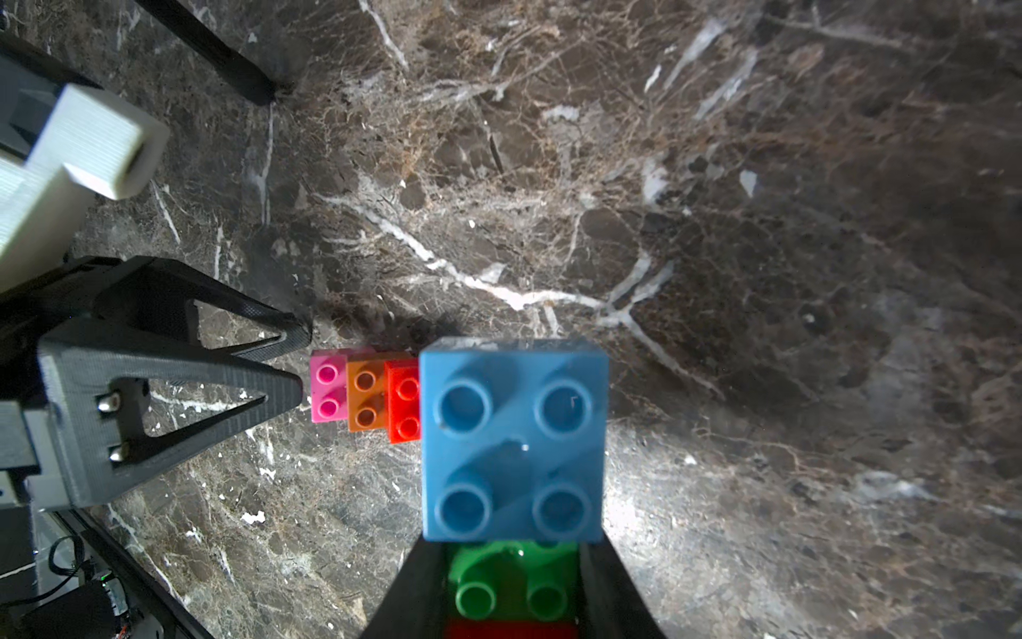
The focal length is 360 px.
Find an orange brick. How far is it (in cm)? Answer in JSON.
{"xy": [367, 376], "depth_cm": 17.0}
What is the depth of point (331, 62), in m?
0.20
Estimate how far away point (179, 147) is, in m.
0.27
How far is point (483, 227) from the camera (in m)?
0.17
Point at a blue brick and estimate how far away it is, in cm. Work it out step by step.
Location: (512, 398)
Edge pixels: (422, 439), (604, 440)
Apparent size = sqrt((604 - 422)**2 + (440 - 439)**2) = 182 px
Actual size ~ 3.5 cm
Depth = focal length * actual size / apparent size = 360 * 3.5 / 182 = 6.9 cm
